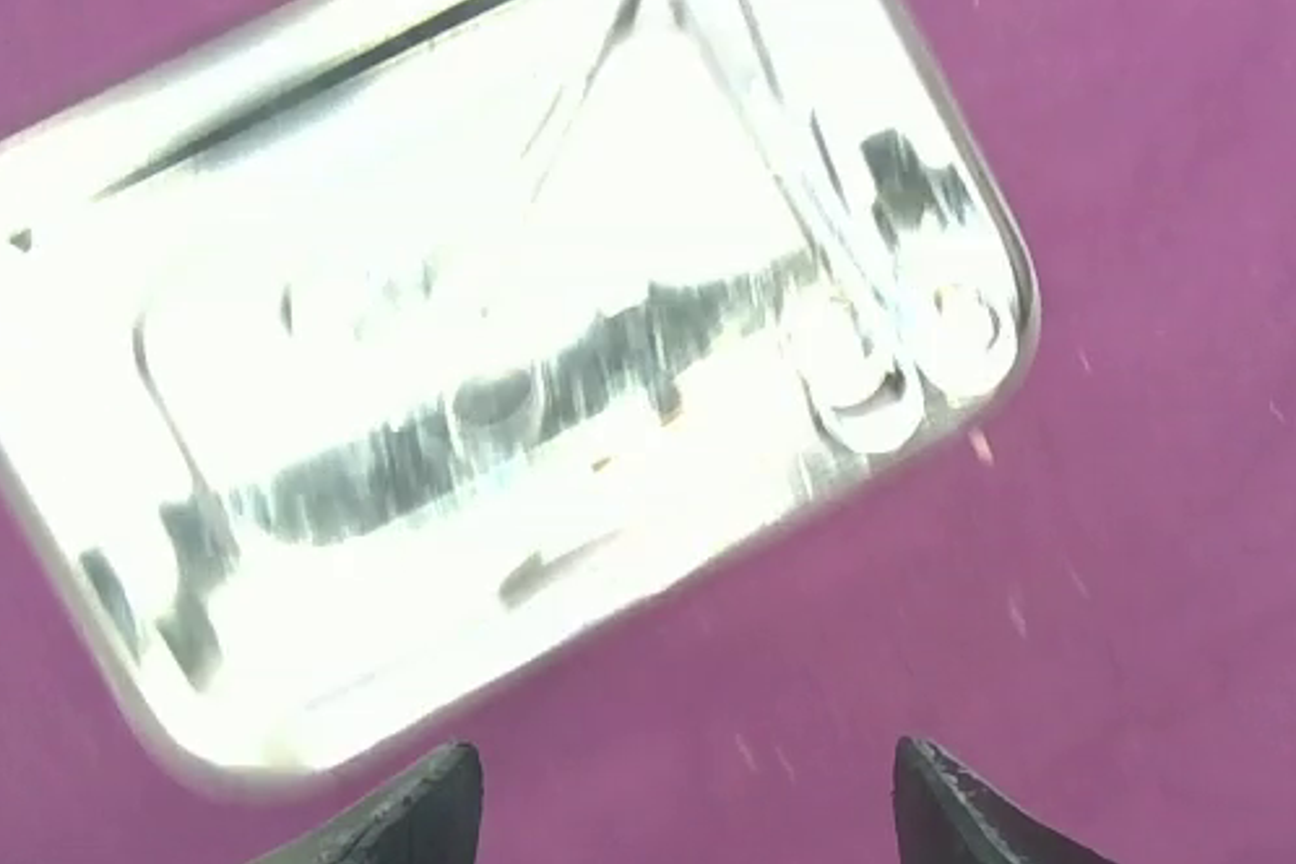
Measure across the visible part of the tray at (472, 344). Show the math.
Physical size: about 25.7 cm
Edges: (30, 533), (922, 43)
Apparent size = sqrt((922 - 30)^2 + (533 - 43)^2) = 1018 px
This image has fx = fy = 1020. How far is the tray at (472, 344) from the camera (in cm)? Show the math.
Depth = focal length * physical size / apparent size = 1020 * 25.7 / 1018 = 25.8 cm
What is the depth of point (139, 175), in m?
0.248
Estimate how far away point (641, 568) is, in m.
0.259
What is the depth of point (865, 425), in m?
0.262
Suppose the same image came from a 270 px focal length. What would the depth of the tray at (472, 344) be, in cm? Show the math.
Depth = focal length * physical size / apparent size = 270 * 25.7 / 1018 = 6.8 cm
